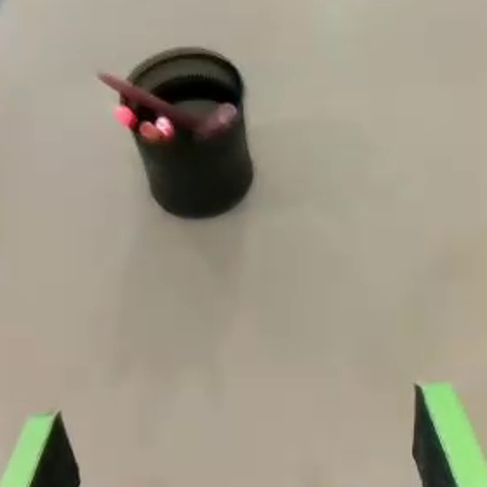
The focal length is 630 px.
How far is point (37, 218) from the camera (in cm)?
49.3
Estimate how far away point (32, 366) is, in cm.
43.7
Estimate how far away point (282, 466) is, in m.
0.391
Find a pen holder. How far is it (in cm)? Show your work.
Location: (200, 174)
Endpoints: (181, 49), (201, 216)
Span in the image = √((201 − 181)² + (216 − 49)²) = 168 px
Actual span ≈ 12.3 cm
Depth = focal length × actual span ÷ span in the image = 630 × 12.3 ÷ 168 = 46.1 cm
